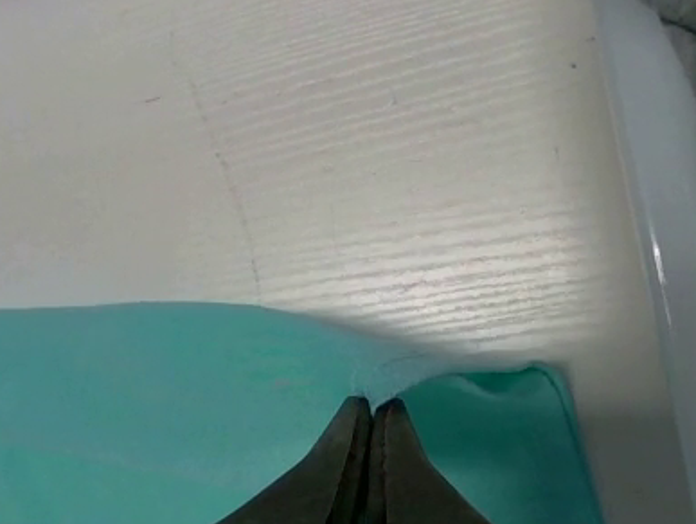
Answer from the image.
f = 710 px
Input: distance the spot at pixel (x=130, y=337) and the spot at pixel (x=135, y=247)
I need it in millimeters. Leave out the unit.
Output: 32
Input: How far is the spot at pixel (x=313, y=368) from where the picture was taken? I need it in millimeters. Leave out the unit.
Output: 232
Input: please estimate depth for the spot at pixel (x=132, y=335)
I need it in millimeters. Leave out the unit.
Output: 254
Input: How far is the spot at pixel (x=313, y=368) away from the spot at pixel (x=461, y=454)? I need it in millimeters. Leave out the unit.
Output: 56
Input: Which is nearer in depth, the spot at pixel (x=135, y=247) or the spot at pixel (x=461, y=454)?
Output: spot at pixel (x=461, y=454)
Input: How far does the spot at pixel (x=132, y=335) sit from the spot at pixel (x=601, y=346)? I need it in millimeters. Leave out the unit.
Output: 160
Input: If you measured from the camera, would the spot at pixel (x=588, y=389) or the spot at pixel (x=130, y=337) be closer?
Output: spot at pixel (x=588, y=389)
